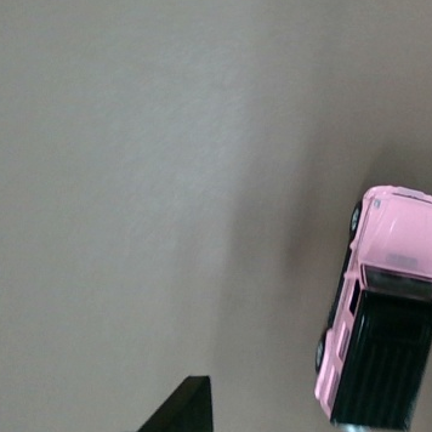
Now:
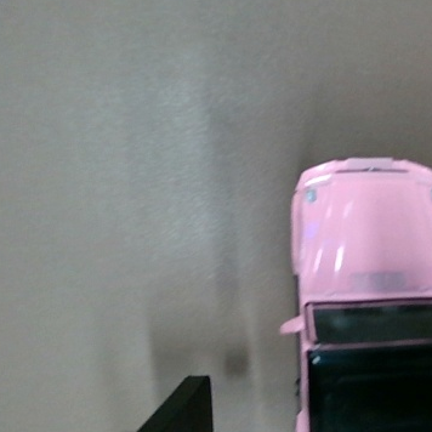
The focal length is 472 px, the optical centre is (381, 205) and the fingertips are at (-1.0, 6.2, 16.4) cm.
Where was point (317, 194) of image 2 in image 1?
[380, 204]
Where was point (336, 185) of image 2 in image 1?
[392, 201]
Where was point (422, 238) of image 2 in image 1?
out of view
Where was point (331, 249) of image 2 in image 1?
[381, 237]
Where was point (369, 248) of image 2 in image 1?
[402, 241]
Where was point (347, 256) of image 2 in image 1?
[389, 243]
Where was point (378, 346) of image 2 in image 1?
[399, 296]
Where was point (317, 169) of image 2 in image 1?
[381, 189]
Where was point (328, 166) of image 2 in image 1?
[388, 188]
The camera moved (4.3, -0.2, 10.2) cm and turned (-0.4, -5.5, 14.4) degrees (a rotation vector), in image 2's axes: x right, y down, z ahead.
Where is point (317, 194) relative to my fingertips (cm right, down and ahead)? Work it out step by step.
Same point in image 1: (380, 204)
Lens distortion: small
Without the rotation = (380, 204) rotated by (0.4, 5.5, -14.4) degrees = (424, 195)
Shift in x = 424 - 317 = 107 px
Pixels from centre = 424 - 381 = 43 px
Depth = (focal length · move right - pixels from centre · move ahead) / shift = (472 · 4.3 - 43 · 10.2) / 107 = (2029.6 - 438.6) / 107 = 1591 / 107 = 14.9 cm
Right of the camera = (x - centre x) · depth / focal length = (317 - 381) · 14.9 / 472 = -2.0 cm
Down from the camera = (y - centre y) · depth / focal length = (194 - 205) · 14.9 / 472 = -0.3 cm
From the fingertips = (right, down, depth) - fingertips = (-2.0, -0.3, 14.9) - (-1.0, 6.2, 16.4) = (-1.0, -6.5, -1.5) cm
Between the fingers? no
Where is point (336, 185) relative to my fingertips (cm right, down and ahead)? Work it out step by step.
Same point in image 1: (392, 201)
Lens distortion: small
Without the rotation = (392, 201) rotated by (0.4, 5.5, -14.4) degrees = (435, 189)
Shift in x = 435 - 336 = 99 px
Pixels from centre = 435 - 381 = 54 px
Depth = (focal length · move right - pixels from centre · move ahead) / shift = (472 · 4.3 - 54 · 10.2) / 99 = (2029.6 - 550.8) / 99 = 1478.8 / 99 = 14.9 cm
Right of the camera = (x - centre x) · depth / focal length = (336 - 381) · 14.9 / 472 = -1.4 cm
Down from the camera = (y - centre y) · depth / focal length = (185 - 205) · 14.9 / 472 = -0.6 cm
From the fingertips = (right, down, depth) - fingertips = (-1.4, -0.6, 14.9) - (-1.0, 6.2, 16.4) = (-0.4, -6.8, -1.5) cm
Between the fingers? no
